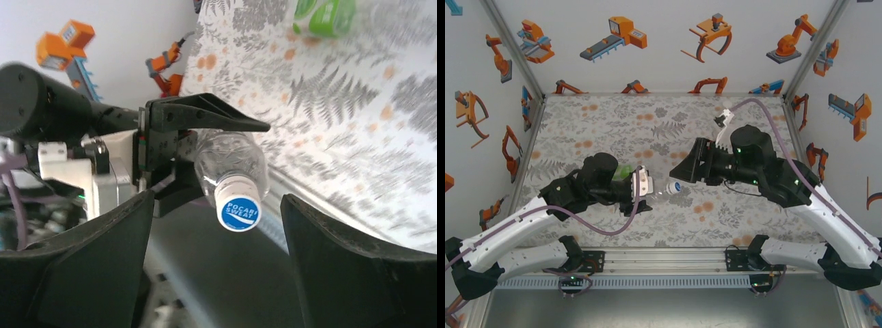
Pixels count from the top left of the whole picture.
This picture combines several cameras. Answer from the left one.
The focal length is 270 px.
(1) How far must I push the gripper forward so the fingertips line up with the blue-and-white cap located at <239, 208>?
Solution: Still 0.4 inches.
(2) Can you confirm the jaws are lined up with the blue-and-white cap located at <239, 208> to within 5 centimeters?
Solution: yes
